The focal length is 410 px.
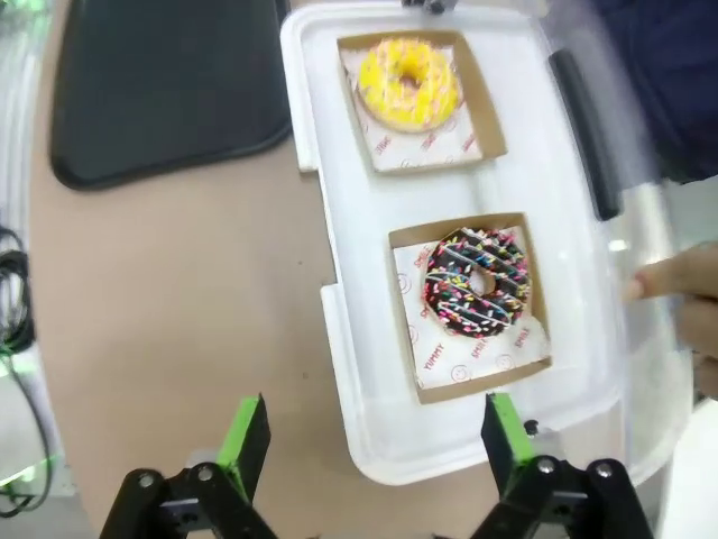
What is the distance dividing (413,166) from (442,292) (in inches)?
4.19

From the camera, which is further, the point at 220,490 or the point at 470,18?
the point at 470,18

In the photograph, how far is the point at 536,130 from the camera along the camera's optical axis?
33.7 cm

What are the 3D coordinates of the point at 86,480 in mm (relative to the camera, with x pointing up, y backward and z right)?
(-205, -326, -275)

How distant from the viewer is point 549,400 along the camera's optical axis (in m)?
0.313

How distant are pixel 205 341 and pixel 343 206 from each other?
16.5 centimetres

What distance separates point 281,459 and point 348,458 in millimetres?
59

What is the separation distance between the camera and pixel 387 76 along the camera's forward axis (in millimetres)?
315

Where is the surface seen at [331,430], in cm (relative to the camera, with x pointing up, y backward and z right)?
(-12.5, -33.1, -1.7)

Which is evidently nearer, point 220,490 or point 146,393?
point 220,490

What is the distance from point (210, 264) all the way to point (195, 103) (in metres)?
0.158

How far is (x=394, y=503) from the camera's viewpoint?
327 mm

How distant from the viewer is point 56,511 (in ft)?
1.396

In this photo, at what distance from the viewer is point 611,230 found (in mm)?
329

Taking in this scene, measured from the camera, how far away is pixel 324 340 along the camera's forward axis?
334 millimetres

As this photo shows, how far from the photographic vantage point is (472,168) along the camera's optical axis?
1.089 ft

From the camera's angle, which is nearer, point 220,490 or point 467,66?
point 220,490

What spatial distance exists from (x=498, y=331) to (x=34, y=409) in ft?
1.887

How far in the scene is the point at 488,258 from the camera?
29.9 centimetres

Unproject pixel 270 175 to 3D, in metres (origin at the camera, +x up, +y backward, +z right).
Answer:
(0.092, -0.341, -0.070)

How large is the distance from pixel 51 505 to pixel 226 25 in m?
0.686
